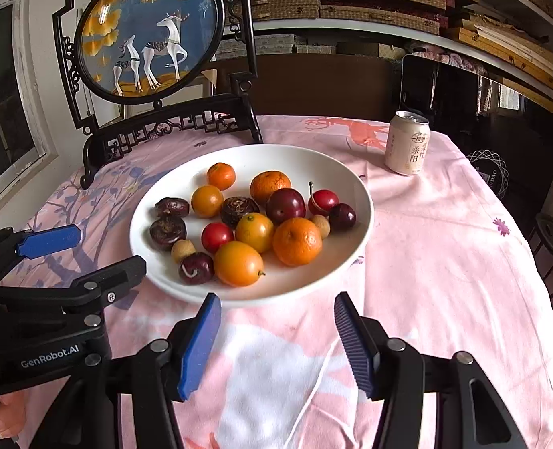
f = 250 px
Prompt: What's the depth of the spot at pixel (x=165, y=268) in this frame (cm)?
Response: Looks like 21.0 centimetres.

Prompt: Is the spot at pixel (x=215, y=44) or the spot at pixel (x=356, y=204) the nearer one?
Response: That's the spot at pixel (x=356, y=204).

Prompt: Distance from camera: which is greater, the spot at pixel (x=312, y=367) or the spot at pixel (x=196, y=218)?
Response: That would be the spot at pixel (x=196, y=218).

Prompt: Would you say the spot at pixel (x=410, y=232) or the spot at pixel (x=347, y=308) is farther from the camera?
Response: The spot at pixel (x=410, y=232) is more distant.

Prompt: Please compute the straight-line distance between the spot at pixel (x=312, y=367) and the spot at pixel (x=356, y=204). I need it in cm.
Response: Close to 16.6 centimetres.

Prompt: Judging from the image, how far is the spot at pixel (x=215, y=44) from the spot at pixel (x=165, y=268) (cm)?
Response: Somewhere around 40.4 centimetres.

